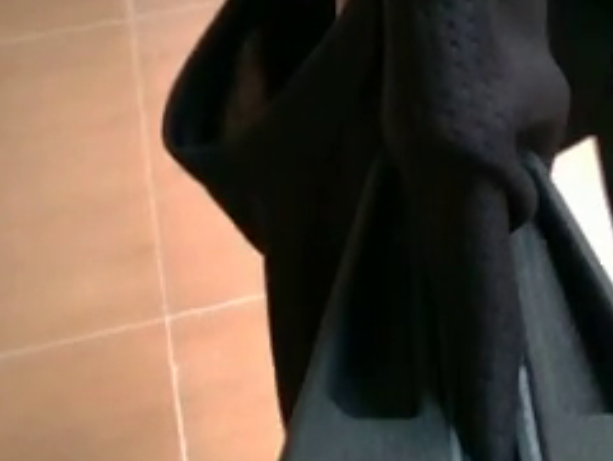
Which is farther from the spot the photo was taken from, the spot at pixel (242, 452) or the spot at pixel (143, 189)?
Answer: The spot at pixel (143, 189)
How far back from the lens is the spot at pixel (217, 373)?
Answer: 1.31 meters
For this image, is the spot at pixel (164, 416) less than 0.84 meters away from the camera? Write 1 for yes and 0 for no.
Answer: 0
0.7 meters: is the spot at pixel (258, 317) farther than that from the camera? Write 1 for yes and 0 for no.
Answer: 1
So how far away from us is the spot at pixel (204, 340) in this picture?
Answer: 1.35 meters
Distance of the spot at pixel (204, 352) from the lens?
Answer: 1.33 meters
